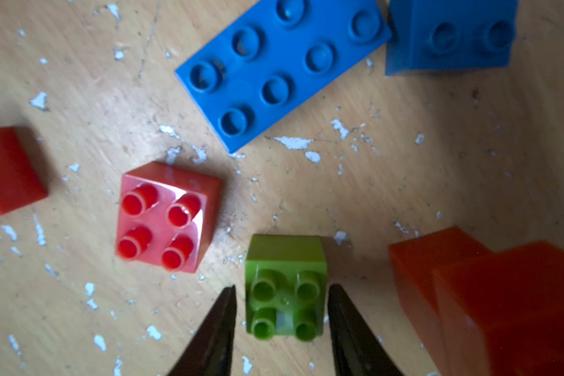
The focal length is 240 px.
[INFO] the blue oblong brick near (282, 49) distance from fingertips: 8.6 cm.
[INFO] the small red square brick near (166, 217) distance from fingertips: 5.2 cm.
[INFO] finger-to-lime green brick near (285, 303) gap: 0.6 cm.
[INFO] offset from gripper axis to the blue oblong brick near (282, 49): Right 0.1 cm and up 8.4 cm.
